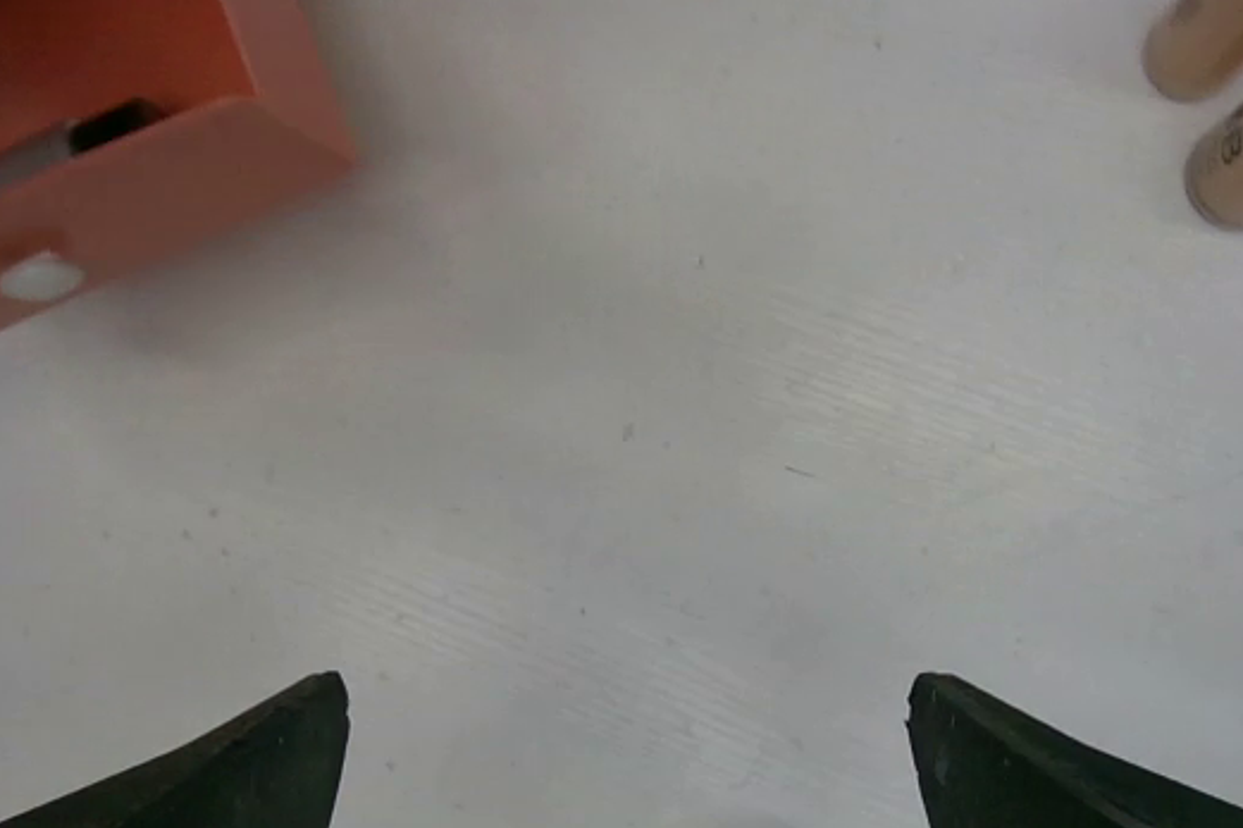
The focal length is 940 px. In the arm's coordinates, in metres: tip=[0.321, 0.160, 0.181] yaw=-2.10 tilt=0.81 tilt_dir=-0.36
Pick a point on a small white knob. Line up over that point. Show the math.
Small white knob: pixel (41, 277)
Spot straight below the gripper: (722, 591)
Error right in the picture ≈ -0.181 m
Error up in the picture ≈ 0.097 m
Picture right, in the arm's axes = (cos(yaw), sin(yaw)) = (cos(-2.10), sin(-2.10)) = (-0.505, -0.863)
Picture up, in the arm's axes = (-sin(yaw), cos(yaw)) = (0.863, -0.505)
Move = error right × picture right + error up × picture up = -0.181 × (-0.505, -0.863) + 0.097 × (0.863, -0.505) = (0.175, 0.107) m
Target = tip + move = (0.321, 0.160) + (0.175, 0.107) = (0.496, 0.267) m
Distance to move = √(0.175² + 0.107²) = 0.205 m
Lined up before the move (within 0.02 m)? 0.205 ≥ 0.02, so no
